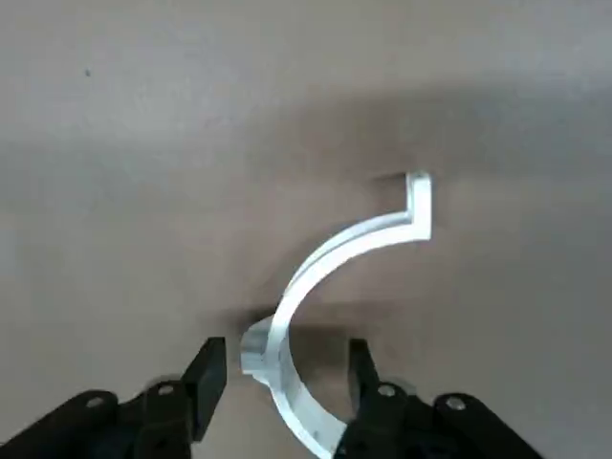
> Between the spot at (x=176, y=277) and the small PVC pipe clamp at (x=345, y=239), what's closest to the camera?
The small PVC pipe clamp at (x=345, y=239), I think.
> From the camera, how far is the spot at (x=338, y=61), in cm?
12.8 centimeters from the camera.
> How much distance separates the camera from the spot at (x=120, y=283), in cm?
Around 16.3 centimeters.
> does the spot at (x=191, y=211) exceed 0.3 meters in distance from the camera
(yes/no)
no
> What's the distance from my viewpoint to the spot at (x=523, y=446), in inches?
It's roughly 3.3 inches from the lens.
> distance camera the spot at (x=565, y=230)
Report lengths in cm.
13.7 centimeters, roughly.
